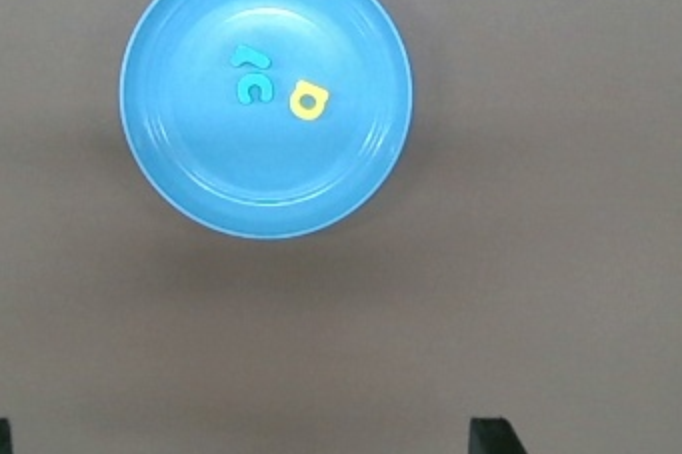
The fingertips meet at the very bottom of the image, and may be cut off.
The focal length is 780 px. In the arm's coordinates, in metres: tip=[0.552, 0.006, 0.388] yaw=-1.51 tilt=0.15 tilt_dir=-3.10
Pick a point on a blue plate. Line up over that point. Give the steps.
Blue plate: at (267, 69)
Going straight down, the gripper lands at: (278, 101)
Error right in the picture ≈ -0.008 m
Error up in the picture ≈ 0.023 m
Picture right, in the arm's axes = (cos(yaw), sin(yaw)) = (cos(-1.51), sin(-1.51)) = (0.061, -0.998)
Picture up, in the arm's axes = (-sin(yaw), cos(yaw)) = (0.998, 0.061)
Move = error right × picture right + error up × picture up = -0.008 × (0.061, -0.998) + 0.023 × (0.998, 0.061) = (0.022, 0.009) m
Target = tip + move = (0.552, 0.006) + (0.022, 0.009) = (0.574, 0.015) m
Distance to move = √(0.022² + 0.009²) = 0.024 m
Lined up before the move (within 0.02 m)? 0.024 ≥ 0.02, so no
